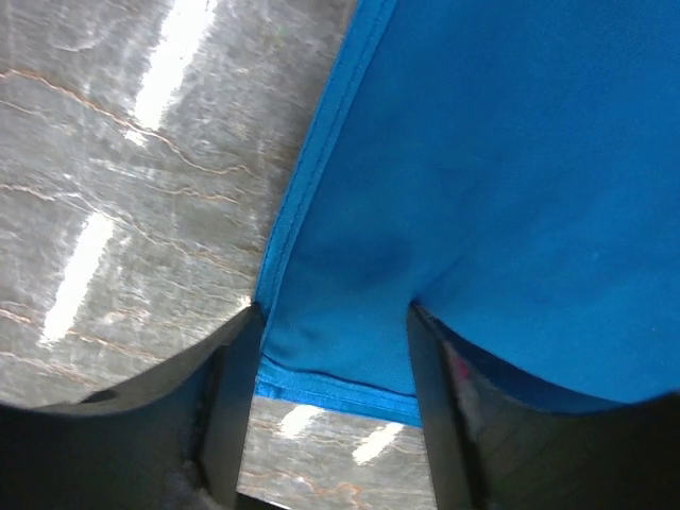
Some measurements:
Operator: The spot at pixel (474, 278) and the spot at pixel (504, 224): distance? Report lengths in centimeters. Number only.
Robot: 2.2
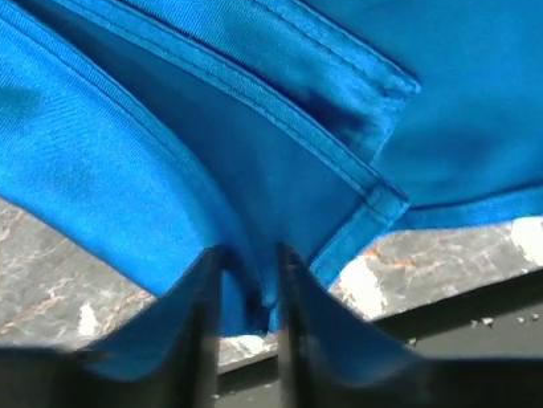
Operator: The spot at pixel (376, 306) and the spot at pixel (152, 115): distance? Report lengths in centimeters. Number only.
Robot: 12.4
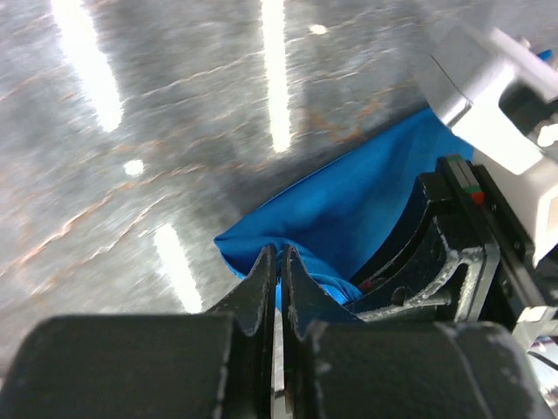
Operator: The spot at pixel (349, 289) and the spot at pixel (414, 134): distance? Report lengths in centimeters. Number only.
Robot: 9.2
